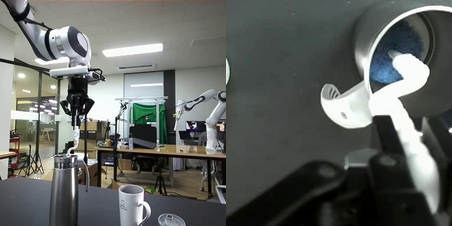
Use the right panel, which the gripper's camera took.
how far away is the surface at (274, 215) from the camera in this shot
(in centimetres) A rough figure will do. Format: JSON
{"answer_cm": 10}
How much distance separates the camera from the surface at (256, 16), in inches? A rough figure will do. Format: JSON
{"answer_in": 20}
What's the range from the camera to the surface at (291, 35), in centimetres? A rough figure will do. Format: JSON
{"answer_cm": 50}
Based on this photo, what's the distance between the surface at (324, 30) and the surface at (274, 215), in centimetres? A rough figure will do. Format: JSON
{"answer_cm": 41}
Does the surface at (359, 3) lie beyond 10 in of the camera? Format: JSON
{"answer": true}
